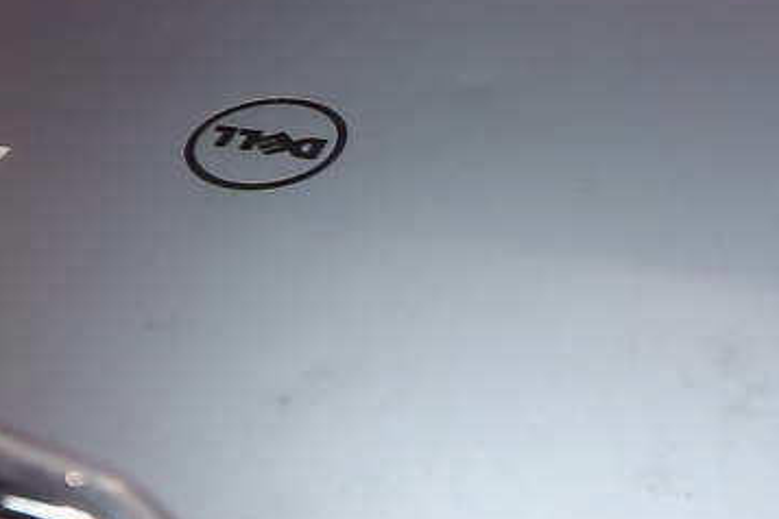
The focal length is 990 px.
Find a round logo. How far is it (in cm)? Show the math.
Location: (269, 142)
Endpoints: (186, 143), (343, 143)
Size in the image = 343 - 186 = 157 px
Physical size ≈ 4.0 cm
Depth = focal length · physical size / size in the image = 990 · 4.0 / 157 = 25.2 cm
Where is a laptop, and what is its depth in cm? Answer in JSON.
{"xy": [535, 310], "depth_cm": 19.1}
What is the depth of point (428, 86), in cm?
25.4
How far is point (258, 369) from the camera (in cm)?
18.9
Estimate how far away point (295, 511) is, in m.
0.164
